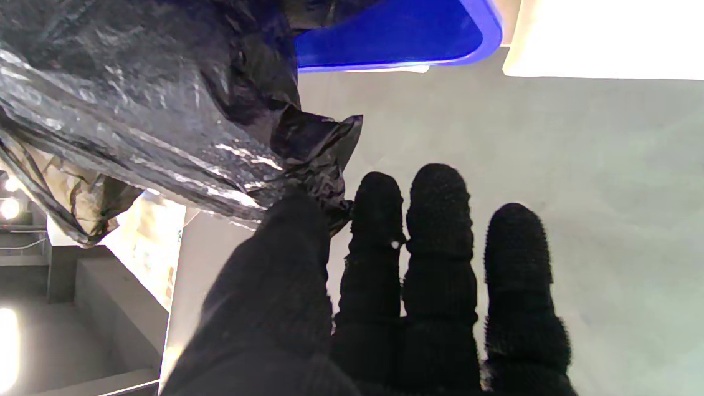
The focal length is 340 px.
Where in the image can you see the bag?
(154, 98)

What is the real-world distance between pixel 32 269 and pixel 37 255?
206 millimetres

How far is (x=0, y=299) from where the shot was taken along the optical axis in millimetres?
3952

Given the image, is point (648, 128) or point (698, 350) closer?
point (698, 350)

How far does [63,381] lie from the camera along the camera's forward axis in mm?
3109

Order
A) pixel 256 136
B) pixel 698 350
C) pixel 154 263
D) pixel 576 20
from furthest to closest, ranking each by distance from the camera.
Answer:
pixel 154 263
pixel 576 20
pixel 698 350
pixel 256 136

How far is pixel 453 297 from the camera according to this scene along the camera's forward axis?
0.344 feet

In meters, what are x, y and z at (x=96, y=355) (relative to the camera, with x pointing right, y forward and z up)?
(-2.758, 3.627, -1.705)

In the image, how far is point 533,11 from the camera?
1.601 feet

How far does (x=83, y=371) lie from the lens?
3335 millimetres

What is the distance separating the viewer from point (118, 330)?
147.75 inches

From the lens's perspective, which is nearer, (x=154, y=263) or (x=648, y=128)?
(x=648, y=128)

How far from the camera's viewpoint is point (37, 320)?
3.82 metres

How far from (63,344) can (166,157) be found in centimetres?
485.3

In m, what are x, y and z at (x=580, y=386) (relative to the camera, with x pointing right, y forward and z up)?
(0.271, 0.386, -0.223)

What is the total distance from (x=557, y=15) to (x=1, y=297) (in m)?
5.84

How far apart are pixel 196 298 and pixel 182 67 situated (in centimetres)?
97.8

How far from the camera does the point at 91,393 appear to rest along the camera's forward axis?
2837 mm
